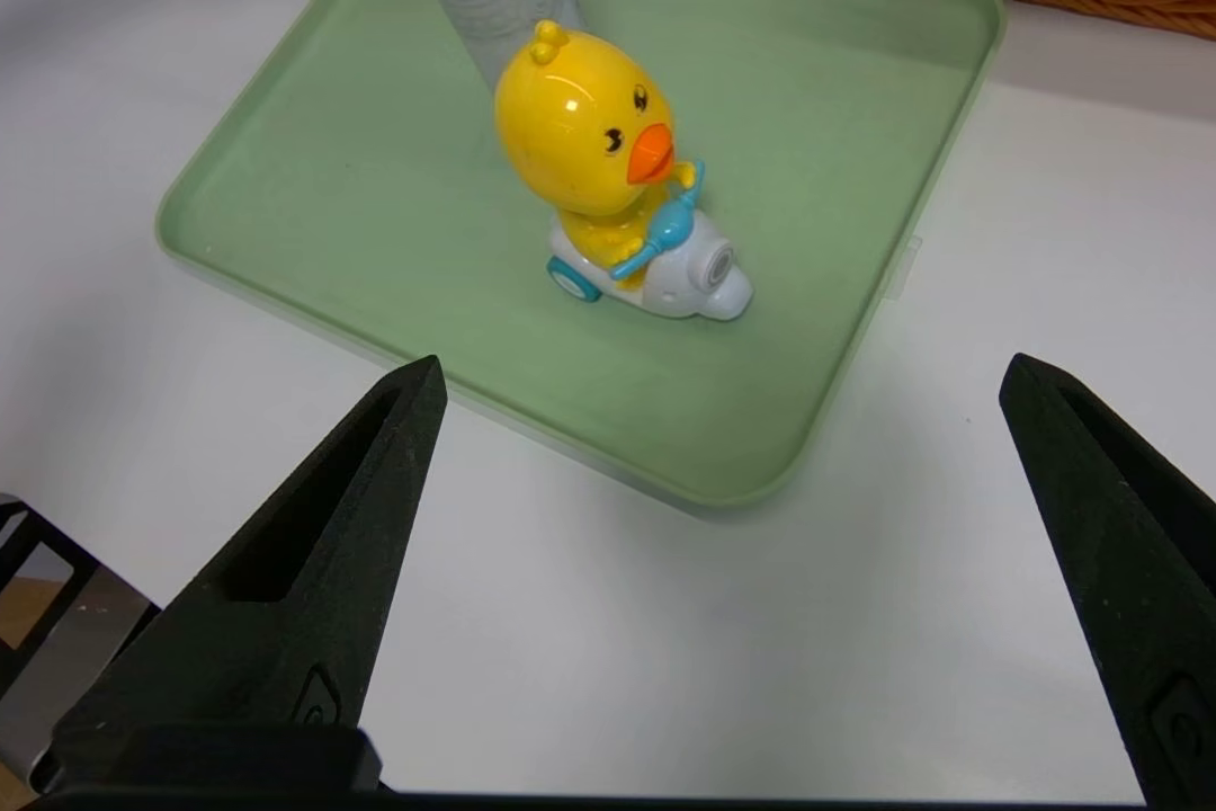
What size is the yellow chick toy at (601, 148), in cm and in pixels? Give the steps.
Physical size: about 6.8 cm
Edge pixels: (523, 47), (653, 215)
Size in the image = sqrt((653 - 523)^2 + (215 - 47)^2) = 212 px
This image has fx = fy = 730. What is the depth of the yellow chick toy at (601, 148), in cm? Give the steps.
Distance from the camera = focal length * physical size / size in the image = 730 * 6.8 / 212 = 23.4 cm
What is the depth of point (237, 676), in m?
0.067
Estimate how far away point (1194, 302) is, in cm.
26.3
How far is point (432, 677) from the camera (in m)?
0.281
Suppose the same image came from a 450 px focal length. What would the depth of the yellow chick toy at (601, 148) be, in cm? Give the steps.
Distance from the camera = focal length * physical size / size in the image = 450 * 6.8 / 212 = 14.4 cm
